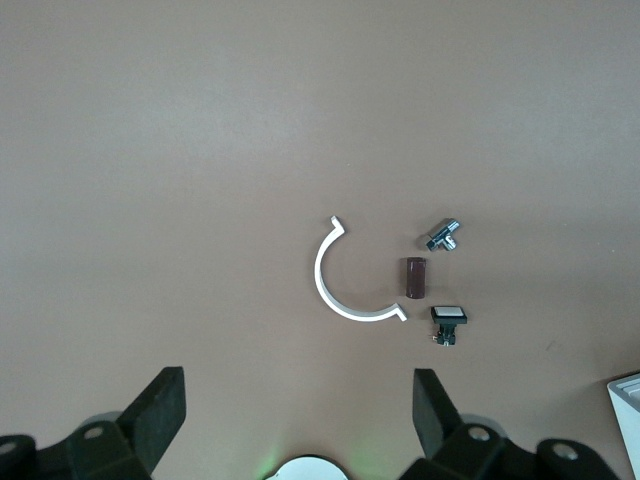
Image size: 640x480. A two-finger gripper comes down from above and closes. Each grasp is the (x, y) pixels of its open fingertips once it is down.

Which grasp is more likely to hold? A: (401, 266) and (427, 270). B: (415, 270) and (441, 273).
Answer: A

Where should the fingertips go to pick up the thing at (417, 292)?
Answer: [[400, 276], [428, 276]]

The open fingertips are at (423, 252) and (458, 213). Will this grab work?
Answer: Yes

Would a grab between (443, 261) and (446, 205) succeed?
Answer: Yes

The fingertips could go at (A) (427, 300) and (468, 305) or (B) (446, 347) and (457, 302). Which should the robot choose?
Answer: B

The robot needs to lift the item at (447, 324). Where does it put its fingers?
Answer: [[416, 315], [467, 328]]

